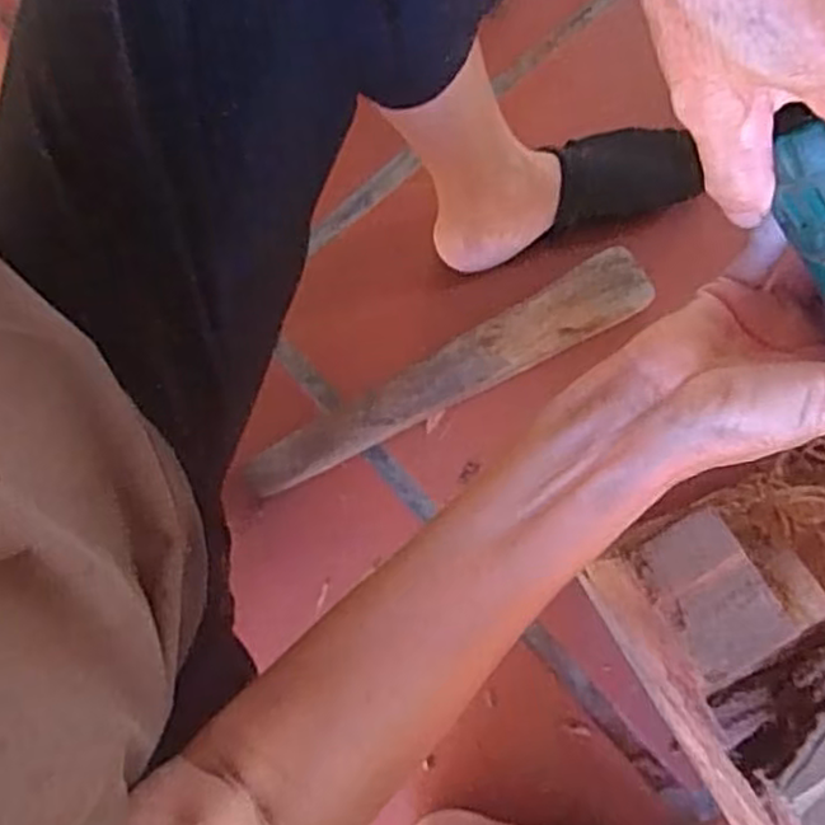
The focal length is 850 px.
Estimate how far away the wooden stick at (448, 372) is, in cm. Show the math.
Edges: (252, 497), (644, 269)
Real span ~ 35.2 cm
Span in the image = sqrt((644 - 252)**2 + (497 - 269)**2) = 453 px
Depth = focal length * real span / span in the image = 850 * 35.2 / 453 = 66.0 cm
